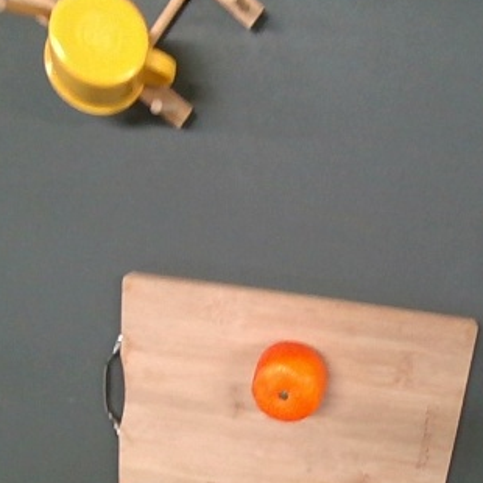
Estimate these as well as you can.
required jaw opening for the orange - 2.5 in
